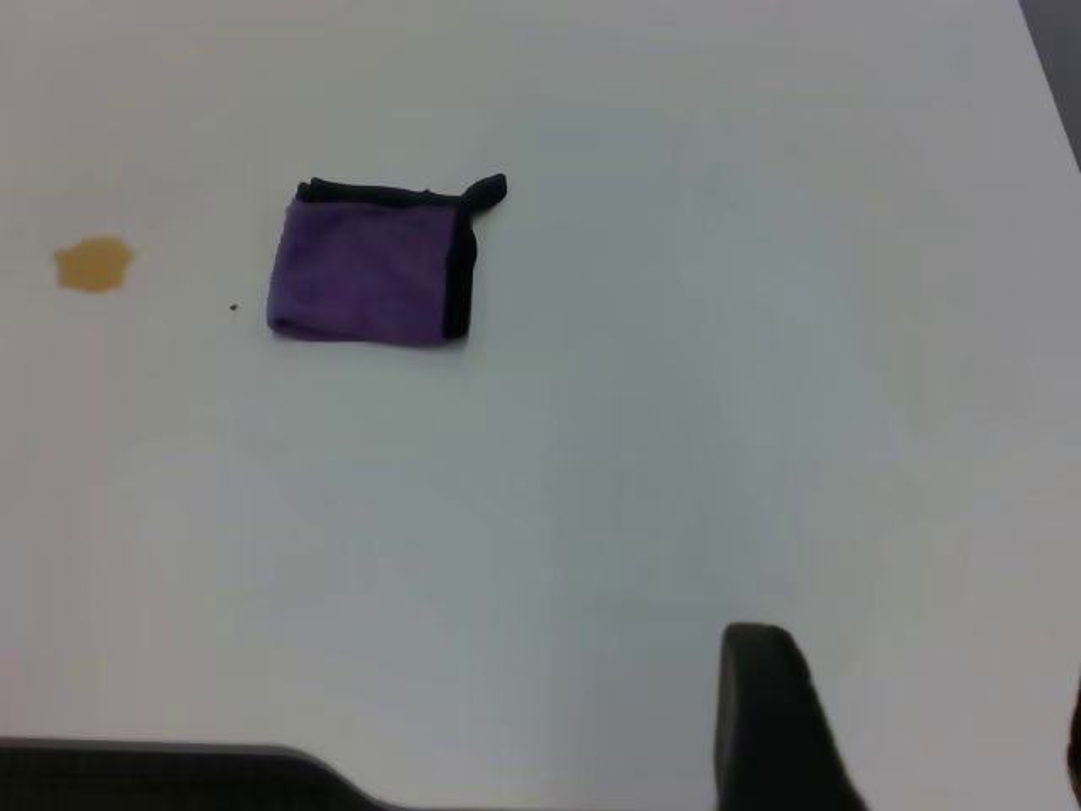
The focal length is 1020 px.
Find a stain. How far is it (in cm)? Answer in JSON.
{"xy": [92, 266], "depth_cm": 59.6}
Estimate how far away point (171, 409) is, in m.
0.55
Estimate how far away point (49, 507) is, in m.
0.52
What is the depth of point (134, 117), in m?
0.66
